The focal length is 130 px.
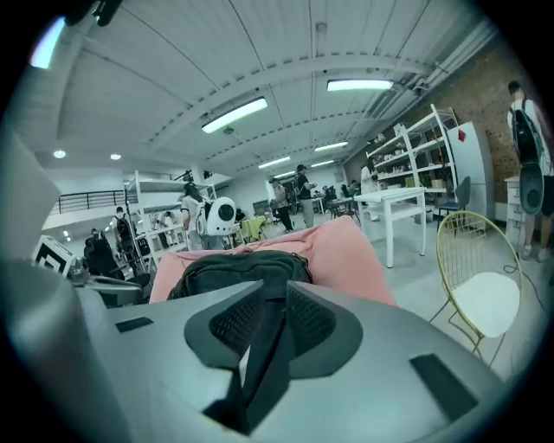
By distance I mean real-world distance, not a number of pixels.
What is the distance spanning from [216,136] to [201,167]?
1.41 m

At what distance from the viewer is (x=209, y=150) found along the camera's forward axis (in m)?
3.28

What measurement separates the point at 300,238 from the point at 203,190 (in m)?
3.97

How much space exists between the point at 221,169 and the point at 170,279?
5.45 metres

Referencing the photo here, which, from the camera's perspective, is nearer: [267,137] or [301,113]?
[301,113]

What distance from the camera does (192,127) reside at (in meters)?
2.13

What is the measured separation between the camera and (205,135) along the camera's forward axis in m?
2.57

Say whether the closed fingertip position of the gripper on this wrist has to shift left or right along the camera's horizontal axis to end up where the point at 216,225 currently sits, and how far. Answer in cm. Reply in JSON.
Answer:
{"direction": "left", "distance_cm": 61.1}

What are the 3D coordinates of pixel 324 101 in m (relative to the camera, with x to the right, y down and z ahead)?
(1.060, -2.657, 2.266)

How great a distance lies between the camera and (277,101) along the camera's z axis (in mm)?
2113

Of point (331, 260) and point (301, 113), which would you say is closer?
point (331, 260)

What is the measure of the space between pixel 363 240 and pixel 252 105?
2384 millimetres

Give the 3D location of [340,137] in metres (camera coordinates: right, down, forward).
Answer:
(2.434, -3.153, 4.255)

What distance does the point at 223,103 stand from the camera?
1795 millimetres

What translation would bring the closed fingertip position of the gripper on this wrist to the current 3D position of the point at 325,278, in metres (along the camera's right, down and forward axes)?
(0.107, 0.069, 0.140)

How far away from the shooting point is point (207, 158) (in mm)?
3767

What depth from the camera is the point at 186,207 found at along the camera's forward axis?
1331mm

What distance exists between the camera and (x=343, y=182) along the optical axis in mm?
5560

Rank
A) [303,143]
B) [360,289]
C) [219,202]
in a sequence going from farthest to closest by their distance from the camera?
[303,143] → [219,202] → [360,289]

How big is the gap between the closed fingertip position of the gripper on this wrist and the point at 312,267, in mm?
209

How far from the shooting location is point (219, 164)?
4.47 meters

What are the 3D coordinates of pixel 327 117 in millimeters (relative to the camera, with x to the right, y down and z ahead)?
(1380, -2794, 2917)

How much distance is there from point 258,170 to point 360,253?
579.4cm

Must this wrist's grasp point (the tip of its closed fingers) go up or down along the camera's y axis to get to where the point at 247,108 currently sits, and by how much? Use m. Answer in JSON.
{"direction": "up", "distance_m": 1.826}

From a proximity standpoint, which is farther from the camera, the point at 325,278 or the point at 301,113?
the point at 301,113

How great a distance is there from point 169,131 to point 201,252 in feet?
9.38

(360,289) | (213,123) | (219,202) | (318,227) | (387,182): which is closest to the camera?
(360,289)
